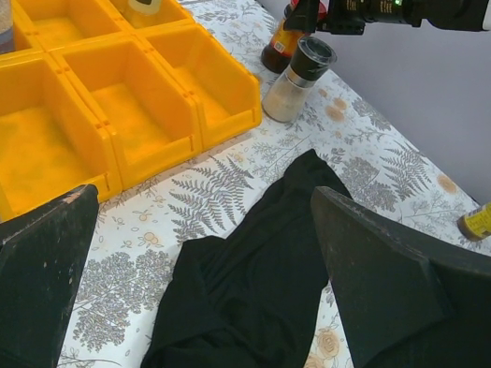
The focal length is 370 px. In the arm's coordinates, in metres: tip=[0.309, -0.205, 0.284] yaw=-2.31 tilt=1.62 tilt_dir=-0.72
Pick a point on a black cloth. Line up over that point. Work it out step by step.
Black cloth: pixel (238, 307)
Going straight down, the gripper lands at: (112, 352)
Gap right in the picture: about 0.112 m
Gap up in the picture: about 0.042 m
Picture right, in the arm's axes = (cos(yaw), sin(yaw)) = (cos(-2.31), sin(-2.31)) = (-0.674, -0.739)
Picture up, in the arm's axes = (-sin(yaw), cos(yaw)) = (0.739, -0.674)
Move = gap right * picture right + gap up * picture up = 0.112 * (-0.674, -0.739) + 0.042 * (0.739, -0.674) = (-0.044, -0.111) m
Target = tip + move = (0.309, -0.205) + (-0.044, -0.111) = (0.265, -0.316) m
Length of the move = sqrt((-0.044)^2 + (-0.111)^2) = 0.119 m
Lined up already (within 0.02 m)? 0.119 >= 0.02, so no
